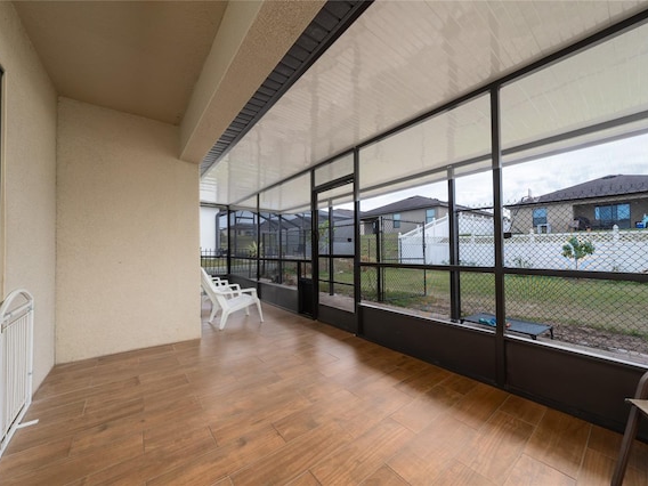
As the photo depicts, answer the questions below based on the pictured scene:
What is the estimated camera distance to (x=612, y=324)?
8.04 ft

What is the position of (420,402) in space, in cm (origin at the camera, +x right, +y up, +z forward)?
(75, -123, 199)

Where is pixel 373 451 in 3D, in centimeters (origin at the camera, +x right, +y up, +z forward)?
(29, -122, 151)

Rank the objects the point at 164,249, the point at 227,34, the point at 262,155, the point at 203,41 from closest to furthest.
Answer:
the point at 227,34 < the point at 203,41 < the point at 164,249 < the point at 262,155

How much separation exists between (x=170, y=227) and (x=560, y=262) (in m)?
4.12

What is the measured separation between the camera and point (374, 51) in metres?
1.94

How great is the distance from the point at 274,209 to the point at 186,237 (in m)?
3.00

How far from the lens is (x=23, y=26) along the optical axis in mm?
1926

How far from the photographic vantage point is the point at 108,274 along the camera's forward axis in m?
3.04

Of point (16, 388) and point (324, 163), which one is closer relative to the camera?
point (16, 388)

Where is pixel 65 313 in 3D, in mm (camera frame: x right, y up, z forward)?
(-2731, -742, 2826)

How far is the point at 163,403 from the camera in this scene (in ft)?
6.71

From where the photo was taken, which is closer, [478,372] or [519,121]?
[478,372]

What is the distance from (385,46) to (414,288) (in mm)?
2826

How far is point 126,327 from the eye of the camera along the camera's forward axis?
3.11 m

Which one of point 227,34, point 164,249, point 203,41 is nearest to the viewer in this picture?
point 227,34

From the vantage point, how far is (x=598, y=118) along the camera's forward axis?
2599 mm

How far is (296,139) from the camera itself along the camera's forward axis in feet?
11.5

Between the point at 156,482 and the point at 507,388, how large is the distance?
8.14ft

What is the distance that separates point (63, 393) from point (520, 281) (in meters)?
3.96

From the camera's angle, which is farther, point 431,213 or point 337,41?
point 431,213

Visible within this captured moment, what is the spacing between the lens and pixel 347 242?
13.0 ft

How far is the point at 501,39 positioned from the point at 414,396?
108 inches
